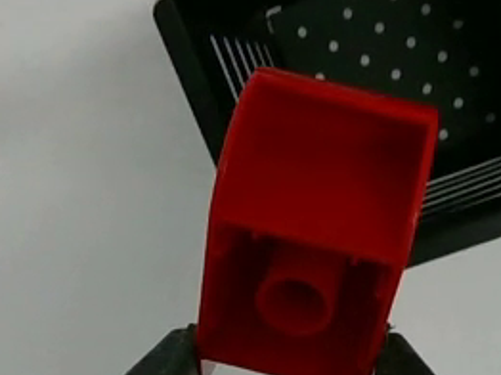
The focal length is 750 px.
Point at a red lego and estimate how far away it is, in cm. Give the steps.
Pixel: (326, 163)
Edges: (211, 214), (406, 261)
Size in the image = √((406 - 211)² + (261 - 214)²) = 201 px
Actual size ≈ 3.3 cm
Depth = focal length · actual size / size in the image = 750 · 3.3 / 201 = 12.3 cm
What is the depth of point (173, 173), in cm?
28.6
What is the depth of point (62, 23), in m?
0.278
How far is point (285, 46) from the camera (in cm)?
25.7
